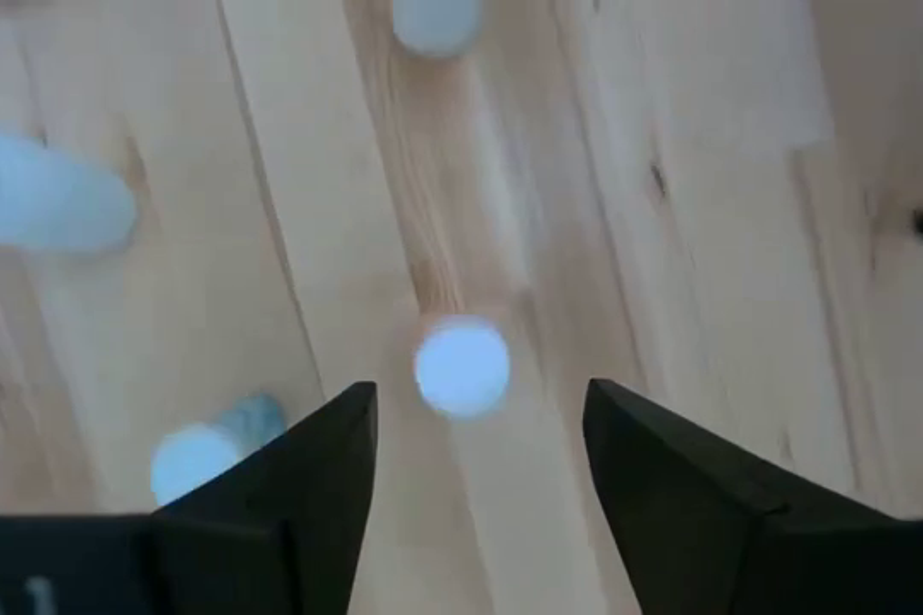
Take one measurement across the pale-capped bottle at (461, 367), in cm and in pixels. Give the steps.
True span ~ 2.7 cm
Opposite edges: (414, 367), (510, 367)
Apparent span = 510 - 414 = 96 px
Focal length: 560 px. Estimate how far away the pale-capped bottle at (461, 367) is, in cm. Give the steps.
Depth = focal length * true span / apparent span = 560 * 2.7 / 96 = 15.8 cm
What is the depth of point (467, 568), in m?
0.220
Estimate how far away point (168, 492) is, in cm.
15.1
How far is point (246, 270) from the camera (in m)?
0.214
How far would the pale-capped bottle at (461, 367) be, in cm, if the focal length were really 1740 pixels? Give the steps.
Depth = focal length * true span / apparent span = 1740 * 2.7 / 96 = 48.9 cm
